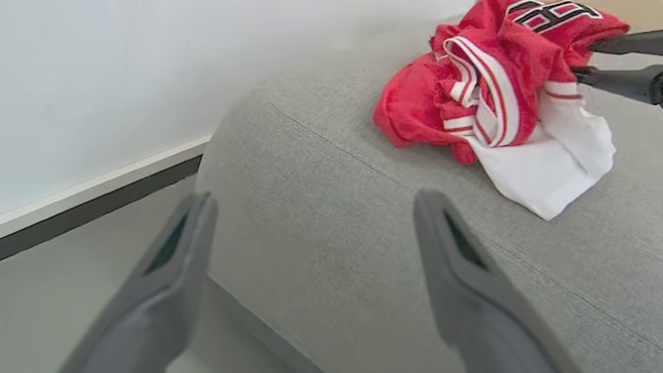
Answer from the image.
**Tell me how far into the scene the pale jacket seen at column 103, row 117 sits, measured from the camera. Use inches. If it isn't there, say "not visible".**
not visible

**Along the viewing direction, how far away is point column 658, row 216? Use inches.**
17.4 in

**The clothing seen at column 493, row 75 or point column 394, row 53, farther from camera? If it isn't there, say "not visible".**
Point column 394, row 53

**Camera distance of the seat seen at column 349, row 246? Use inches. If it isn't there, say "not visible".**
17.2 in

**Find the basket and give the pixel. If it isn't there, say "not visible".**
not visible

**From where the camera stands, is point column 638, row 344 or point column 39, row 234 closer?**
Point column 638, row 344

